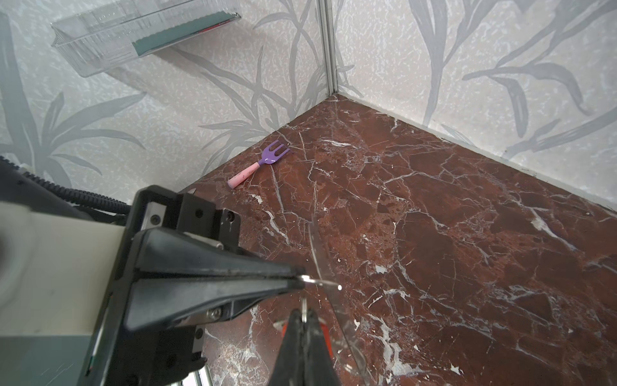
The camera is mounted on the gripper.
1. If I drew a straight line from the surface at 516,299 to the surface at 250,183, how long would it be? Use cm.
~59.2 centimetres
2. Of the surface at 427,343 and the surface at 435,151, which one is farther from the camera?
the surface at 435,151
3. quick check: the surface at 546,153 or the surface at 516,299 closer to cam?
the surface at 516,299
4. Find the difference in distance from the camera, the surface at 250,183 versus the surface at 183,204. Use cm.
~48.4 centimetres
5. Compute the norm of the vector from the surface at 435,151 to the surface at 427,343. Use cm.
~41.0 centimetres
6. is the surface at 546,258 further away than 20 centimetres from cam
yes
